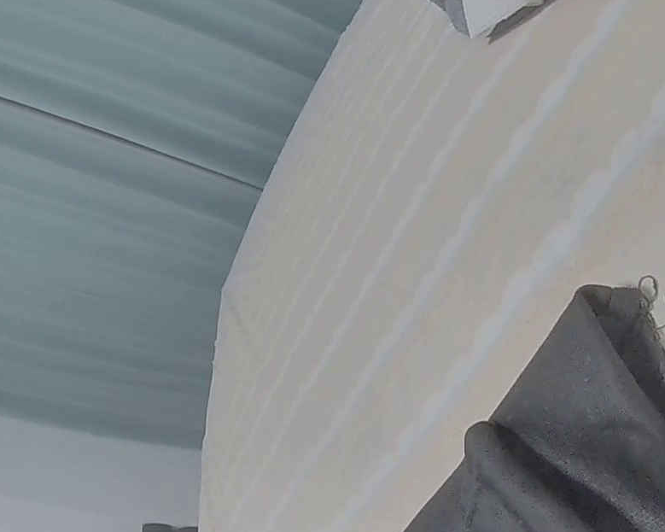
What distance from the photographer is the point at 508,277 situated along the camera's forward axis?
0.21 metres

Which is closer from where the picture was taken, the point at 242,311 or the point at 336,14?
the point at 242,311

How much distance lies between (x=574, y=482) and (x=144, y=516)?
264.5cm

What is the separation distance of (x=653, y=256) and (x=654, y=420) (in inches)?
2.51

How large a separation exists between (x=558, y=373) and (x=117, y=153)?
1.68 m

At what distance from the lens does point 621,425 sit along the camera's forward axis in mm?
116

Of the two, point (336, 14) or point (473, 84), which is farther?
point (336, 14)

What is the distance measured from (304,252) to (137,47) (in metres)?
1.15

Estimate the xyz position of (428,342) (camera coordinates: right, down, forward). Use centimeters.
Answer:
(5.7, 4.5, 26.1)

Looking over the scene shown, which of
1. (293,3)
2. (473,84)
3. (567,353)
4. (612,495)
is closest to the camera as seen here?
(612,495)

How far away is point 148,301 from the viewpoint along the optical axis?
6.285 ft

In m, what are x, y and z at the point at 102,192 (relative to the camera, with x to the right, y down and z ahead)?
(-0.832, -0.268, 1.616)

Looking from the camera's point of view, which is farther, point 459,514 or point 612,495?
point 459,514

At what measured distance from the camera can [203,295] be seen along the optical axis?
1.92 metres

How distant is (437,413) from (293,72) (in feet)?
4.61

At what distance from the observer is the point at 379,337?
0.32 metres

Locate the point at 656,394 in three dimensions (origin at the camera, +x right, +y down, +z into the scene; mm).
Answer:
(102, 40, 111)

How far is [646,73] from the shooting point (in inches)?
6.40

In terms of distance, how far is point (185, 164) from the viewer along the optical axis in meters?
1.58

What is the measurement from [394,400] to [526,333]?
0.12 metres

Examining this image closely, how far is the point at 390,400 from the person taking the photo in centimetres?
28.3

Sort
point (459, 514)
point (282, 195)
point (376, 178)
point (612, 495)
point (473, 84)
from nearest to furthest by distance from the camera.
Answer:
point (612, 495) < point (459, 514) < point (473, 84) < point (376, 178) < point (282, 195)

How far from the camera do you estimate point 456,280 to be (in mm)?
253
